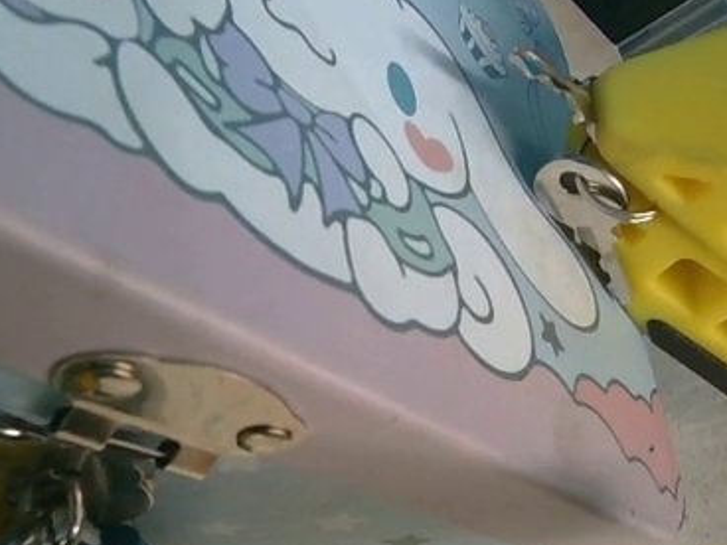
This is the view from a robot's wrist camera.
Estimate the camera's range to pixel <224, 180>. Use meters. 0.062 m, roughly.
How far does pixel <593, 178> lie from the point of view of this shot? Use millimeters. It's about 109 mm away.
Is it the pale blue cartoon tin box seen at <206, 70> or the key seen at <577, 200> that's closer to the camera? The closer one is the pale blue cartoon tin box.
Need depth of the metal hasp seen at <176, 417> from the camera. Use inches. It's 2.5 in away.
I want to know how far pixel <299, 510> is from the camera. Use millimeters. About 93 mm.
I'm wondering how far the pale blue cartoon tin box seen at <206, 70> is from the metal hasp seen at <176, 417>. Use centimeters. It's about 3.0 cm.
